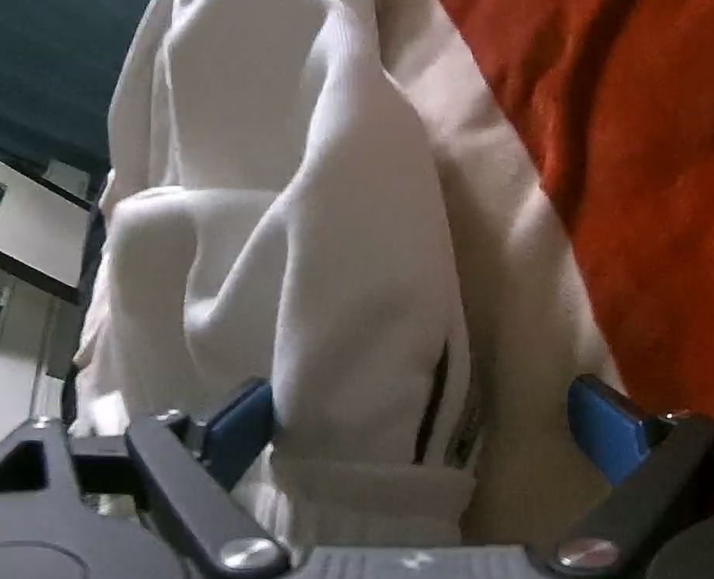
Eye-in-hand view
The real-world distance between the point at <5, 387> and the point at <472, 343> is approximately 1447 mm.
The range from the camera to the point at <466, 448> is 158 mm.
The scene depth at the point at <472, 343> is 179 mm.
From the viewpoint of this photo, the point at <225, 513> is 69 mm away.
Along the camera's viewing axis, the point at <708, 444> is 77 mm out.
Of the point at <589, 542> and the point at <5, 387>, nearest the camera position is the point at <589, 542>.
The point at <303, 277> and the point at <225, 513> sit about 68 mm from each other.
